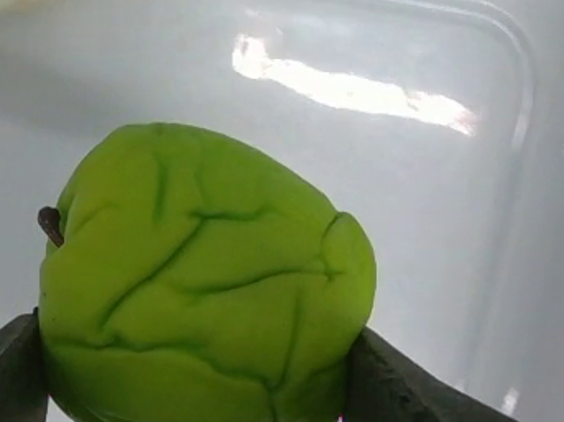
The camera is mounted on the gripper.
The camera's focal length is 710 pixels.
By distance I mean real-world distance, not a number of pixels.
<question>Give an estimate of the distance between the point at [145, 288] and the point at [175, 291].</question>
<answer>5 mm</answer>
<question>The point at [372, 132] from the point at [56, 192], distance?</question>
<answer>114 mm</answer>
<question>Camera-to-point at [56, 192] range?</question>
<answer>247 mm</answer>
<question>Farther one, the point at [175, 291] or the point at [372, 132]?</question>
<answer>the point at [372, 132]</answer>
